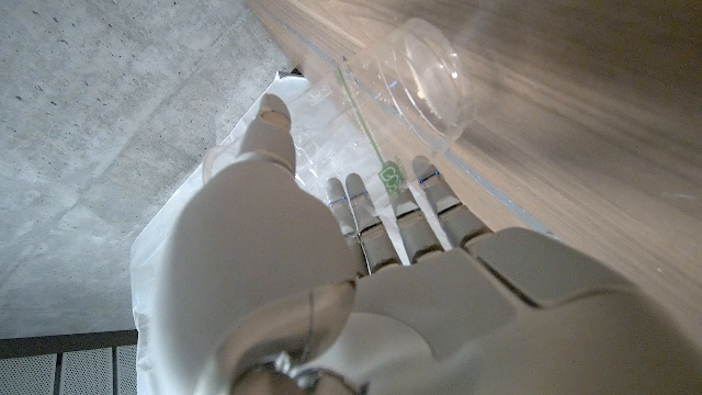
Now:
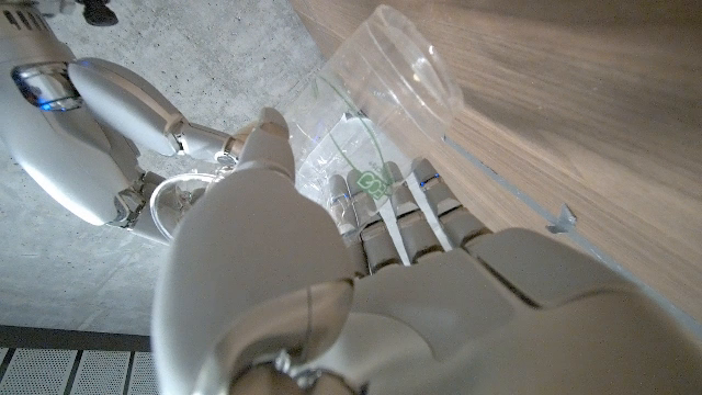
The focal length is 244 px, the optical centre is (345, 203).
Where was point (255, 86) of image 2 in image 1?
[167, 37]
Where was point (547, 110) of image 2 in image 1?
[399, 19]
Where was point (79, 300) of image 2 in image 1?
out of view
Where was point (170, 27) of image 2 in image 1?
out of view
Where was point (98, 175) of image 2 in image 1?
out of view
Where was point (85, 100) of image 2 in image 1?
out of view
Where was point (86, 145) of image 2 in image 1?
out of view
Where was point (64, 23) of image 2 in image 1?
out of view
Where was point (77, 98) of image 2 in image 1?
out of view
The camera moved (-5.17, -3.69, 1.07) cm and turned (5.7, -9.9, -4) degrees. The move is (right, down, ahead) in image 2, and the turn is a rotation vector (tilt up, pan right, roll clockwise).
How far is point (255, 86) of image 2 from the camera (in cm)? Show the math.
Match in image 1: (167, 37)
Lens distortion: small, but non-square pixels can throw off triangulation
Depth by eye ≈ 81.0 cm
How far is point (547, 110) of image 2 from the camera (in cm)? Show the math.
Match in image 1: (399, 19)
Lens distortion: small, but non-square pixels can throw off triangulation
Depth by eye ≈ 14.4 cm
